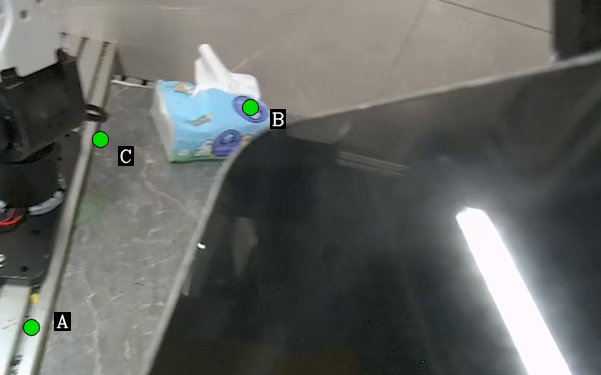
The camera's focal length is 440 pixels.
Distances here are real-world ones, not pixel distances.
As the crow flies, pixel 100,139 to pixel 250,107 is 18.4 centimetres.
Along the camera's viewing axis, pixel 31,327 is 33.9 centimetres out.
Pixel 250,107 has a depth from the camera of 55.6 centimetres.
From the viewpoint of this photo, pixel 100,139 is 51.7 centimetres away.
